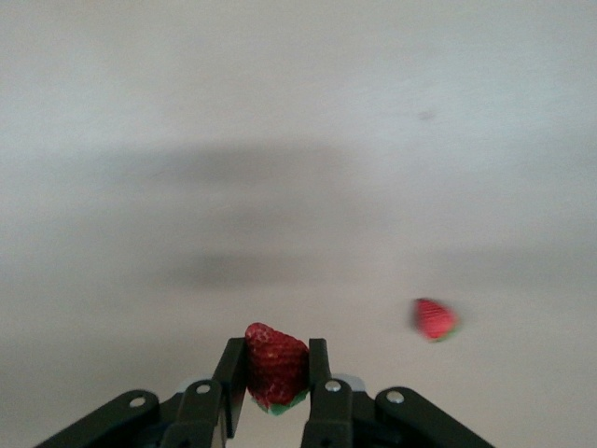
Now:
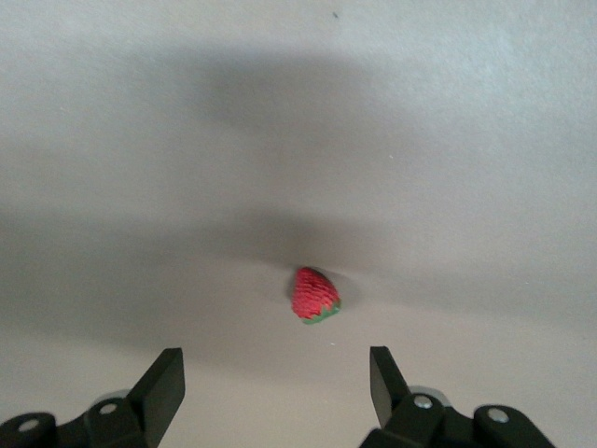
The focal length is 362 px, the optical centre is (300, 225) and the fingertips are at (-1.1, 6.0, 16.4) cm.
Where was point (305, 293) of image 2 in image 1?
[428, 318]
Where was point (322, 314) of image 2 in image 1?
[445, 333]
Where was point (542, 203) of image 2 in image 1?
out of view
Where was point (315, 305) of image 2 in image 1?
[438, 327]
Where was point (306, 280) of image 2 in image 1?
[425, 309]
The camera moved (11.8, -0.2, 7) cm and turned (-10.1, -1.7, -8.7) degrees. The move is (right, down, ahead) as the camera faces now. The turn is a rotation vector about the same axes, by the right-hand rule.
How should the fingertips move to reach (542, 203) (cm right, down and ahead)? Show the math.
Same point in image 1: out of view, so can't triangulate
Depth ≈ 20.9 cm
Right of the camera = (x − centre x) × depth ÷ focal length = (542 − 300) × 20.9 ÷ 362 = 14.0 cm
Down from the camera = (y − centre y) × depth ÷ focal length = (203 − 225) × 20.9 ÷ 362 = -1.3 cm
From the fingertips = (right, down, depth) − fingertips = (14.0, -1.3, 20.9) − (-1.1, 6.0, 16.4) = (15.1, -7.3, 4.5) cm
If I closed now, would that point be between the fingertips? no
